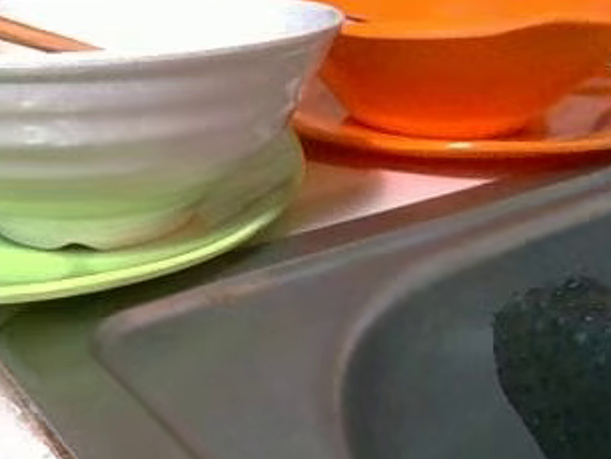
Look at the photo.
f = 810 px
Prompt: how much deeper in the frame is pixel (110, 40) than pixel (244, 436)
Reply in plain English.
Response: by 14.3 cm

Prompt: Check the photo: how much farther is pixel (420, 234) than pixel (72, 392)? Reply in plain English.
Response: Looks like 10.3 cm.

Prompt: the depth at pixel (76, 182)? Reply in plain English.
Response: It's 20.3 cm away.

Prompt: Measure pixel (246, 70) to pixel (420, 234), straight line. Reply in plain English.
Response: Estimated: 10.2 cm.

